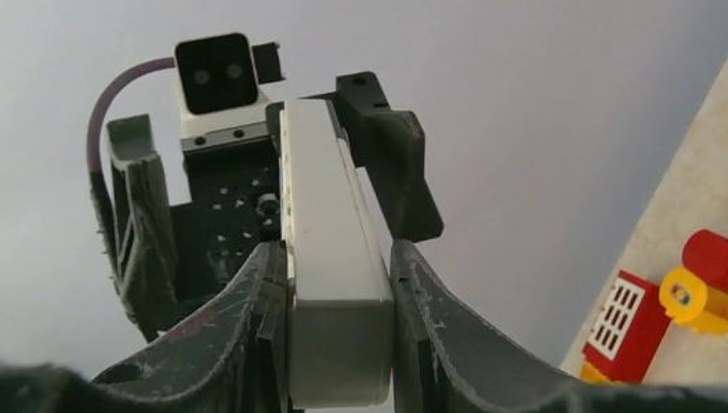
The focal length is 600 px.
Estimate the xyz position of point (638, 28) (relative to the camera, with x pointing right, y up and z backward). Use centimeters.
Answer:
(32.6, 21.2, -69.7)

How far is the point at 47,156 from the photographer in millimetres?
723

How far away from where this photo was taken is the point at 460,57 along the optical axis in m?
0.70

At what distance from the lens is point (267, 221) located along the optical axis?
0.30m

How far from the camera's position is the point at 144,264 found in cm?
22.1

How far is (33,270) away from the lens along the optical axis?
75.4cm

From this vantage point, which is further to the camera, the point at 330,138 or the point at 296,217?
the point at 330,138

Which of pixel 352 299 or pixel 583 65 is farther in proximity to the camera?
pixel 583 65

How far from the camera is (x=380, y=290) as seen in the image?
0.12 metres

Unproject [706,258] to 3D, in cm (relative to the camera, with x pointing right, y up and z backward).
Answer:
(28.6, -4.3, -50.1)

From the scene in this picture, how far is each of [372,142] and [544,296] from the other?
0.59m

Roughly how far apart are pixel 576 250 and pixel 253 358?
0.73 m

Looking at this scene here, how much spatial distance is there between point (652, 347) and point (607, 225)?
0.22 meters

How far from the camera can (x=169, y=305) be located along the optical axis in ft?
0.81

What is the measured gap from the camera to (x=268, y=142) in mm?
310

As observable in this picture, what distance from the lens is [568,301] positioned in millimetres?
771

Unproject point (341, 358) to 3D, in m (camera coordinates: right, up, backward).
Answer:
(-0.005, -0.031, -0.125)

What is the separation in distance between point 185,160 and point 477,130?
480mm

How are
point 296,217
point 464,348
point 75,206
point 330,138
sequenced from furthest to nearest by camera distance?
1. point 75,206
2. point 330,138
3. point 296,217
4. point 464,348

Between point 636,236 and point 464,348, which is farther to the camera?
point 636,236

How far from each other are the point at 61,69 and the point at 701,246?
0.70 metres

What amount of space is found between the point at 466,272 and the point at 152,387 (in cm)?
71.4

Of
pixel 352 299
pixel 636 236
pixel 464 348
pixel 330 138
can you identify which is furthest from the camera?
pixel 636 236
